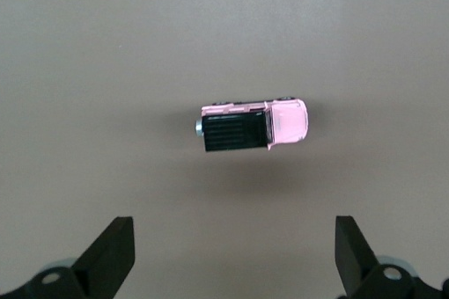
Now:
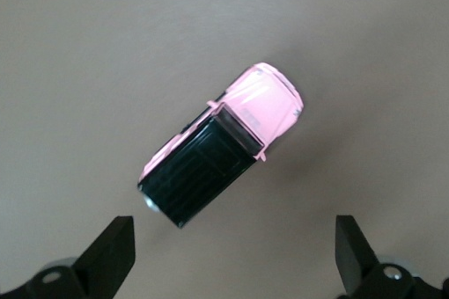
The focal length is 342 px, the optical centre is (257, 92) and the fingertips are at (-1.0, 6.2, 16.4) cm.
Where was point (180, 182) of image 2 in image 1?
[223, 130]
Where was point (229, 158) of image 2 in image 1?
[256, 136]
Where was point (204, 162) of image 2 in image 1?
[243, 130]
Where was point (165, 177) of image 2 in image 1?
[219, 123]
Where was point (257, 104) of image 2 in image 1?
[286, 120]
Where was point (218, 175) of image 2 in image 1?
[245, 141]
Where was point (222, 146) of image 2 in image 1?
[257, 128]
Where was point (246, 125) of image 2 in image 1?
[273, 126]
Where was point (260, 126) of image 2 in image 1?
[279, 131]
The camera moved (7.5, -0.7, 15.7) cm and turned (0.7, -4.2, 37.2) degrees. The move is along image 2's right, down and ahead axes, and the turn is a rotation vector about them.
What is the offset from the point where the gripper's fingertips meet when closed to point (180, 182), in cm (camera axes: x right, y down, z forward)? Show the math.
Same point in image 1: (223, 130)
Lens distortion: small
With the camera's turn undone = (223, 130) rotated by (-0.7, 4.2, -37.2) degrees = (278, 139)
Shift in x = 278 - 180 = 98 px
Pixels from centre = 278 - 257 = 21 px
Depth = (focal length × move right - pixels from centre × move ahead) / shift = (342 × 7.5 - 21 × 15.7) / 98 = (2565 - 329.7) / 98 = 2235.3 / 98 = 22.8 cm
Right of the camera = (x - centre x) × depth / focal length = (180 - 257) × 22.8 / 342 = -5.1 cm
Down from the camera = (y - centre y) × depth / focal length = (182 - 92) × 22.8 / 342 = 6.0 cm
From the fingertips = (right, down, depth) - fingertips = (-5.1, 6.0, 22.8) - (-1.0, 6.2, 16.4) = (-4.1, -0.2, 6.4) cm
Between the fingers? no
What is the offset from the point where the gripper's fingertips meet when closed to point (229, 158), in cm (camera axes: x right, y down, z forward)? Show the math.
Same point in image 1: (256, 136)
Lens distortion: small
With the camera's turn undone = (256, 136) rotated by (-0.7, 4.2, -37.2) degrees = (308, 124)
Shift in x = 308 - 229 = 79 px
Pixels from centre = 308 - 257 = 51 px
Depth = (focal length × move right - pixels from centre × move ahead) / shift = (342 × 7.5 - 51 × 15.7) / 79 = (2565 - 800.7) / 79 = 1764.3 / 79 = 22.3 cm
Right of the camera = (x - centre x) × depth / focal length = (229 - 257) × 22.3 / 342 = -1.8 cm
Down from the camera = (y - centre y) × depth / focal length = (158 - 92) × 22.3 / 342 = 4.3 cm
From the fingertips = (right, down, depth) - fingertips = (-1.8, 4.3, 22.3) - (-1.0, 6.2, 16.4) = (-0.8, -1.9, 5.9) cm
Between the fingers? no
